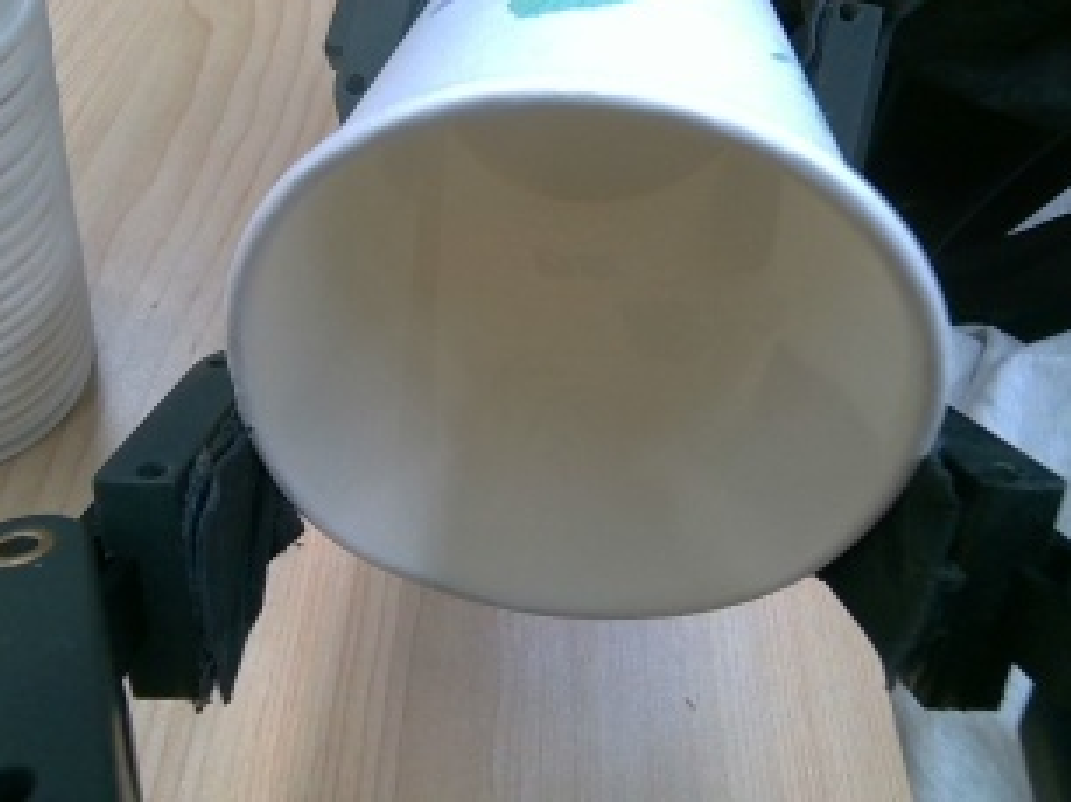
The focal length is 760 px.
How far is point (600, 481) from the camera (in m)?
0.085
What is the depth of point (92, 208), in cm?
22.4
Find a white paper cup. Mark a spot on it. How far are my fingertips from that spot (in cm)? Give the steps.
Where the fingertips would meet: pixel (522, 395), depth ≈ 11.2 cm
White paper cup: pixel (495, 446), depth ≈ 8.5 cm
Forward = object depth - fingertip depth = 8.5 - 11.2 = -2.7 cm
Right of the fingertips ≈ -0.5 cm
Down from the fingertips ≈ 0.5 cm
Total distance = √(forward² + right² + down²) = √((-2.7)² + (-0.5)² + 0.5²) = 2.8 cm
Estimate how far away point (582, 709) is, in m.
0.184
